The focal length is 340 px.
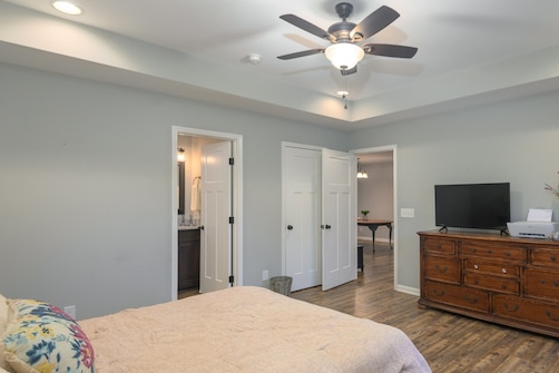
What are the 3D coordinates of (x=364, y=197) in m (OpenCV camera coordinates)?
(2.66, 0.35, 10.44)

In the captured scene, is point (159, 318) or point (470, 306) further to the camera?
point (470, 306)

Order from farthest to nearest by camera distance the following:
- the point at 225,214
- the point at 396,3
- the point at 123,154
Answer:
1. the point at 225,214
2. the point at 123,154
3. the point at 396,3

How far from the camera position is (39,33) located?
2698 mm

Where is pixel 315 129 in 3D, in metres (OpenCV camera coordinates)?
(0.56, -0.85, 5.14)

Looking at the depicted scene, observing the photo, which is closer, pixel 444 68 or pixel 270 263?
pixel 444 68

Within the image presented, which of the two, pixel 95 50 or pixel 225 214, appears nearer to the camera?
pixel 95 50

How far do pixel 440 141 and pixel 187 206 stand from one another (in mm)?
3905

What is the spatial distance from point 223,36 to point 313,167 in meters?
2.51

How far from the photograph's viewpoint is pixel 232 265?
4.26 metres

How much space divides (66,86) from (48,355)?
2754 millimetres

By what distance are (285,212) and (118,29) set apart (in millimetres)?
2818

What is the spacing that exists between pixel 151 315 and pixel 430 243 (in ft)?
10.5

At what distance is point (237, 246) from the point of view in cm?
424

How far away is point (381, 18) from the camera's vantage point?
207cm

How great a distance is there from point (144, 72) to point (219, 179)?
5.49ft

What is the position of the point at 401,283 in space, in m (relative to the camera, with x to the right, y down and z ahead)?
(1.77, 1.40, 4.80)

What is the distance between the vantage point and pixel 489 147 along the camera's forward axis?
399 centimetres

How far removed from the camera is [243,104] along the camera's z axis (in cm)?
409

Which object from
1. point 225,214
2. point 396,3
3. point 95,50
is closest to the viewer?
point 396,3

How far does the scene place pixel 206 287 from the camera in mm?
4650

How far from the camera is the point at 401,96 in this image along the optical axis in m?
4.29

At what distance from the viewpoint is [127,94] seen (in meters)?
3.52
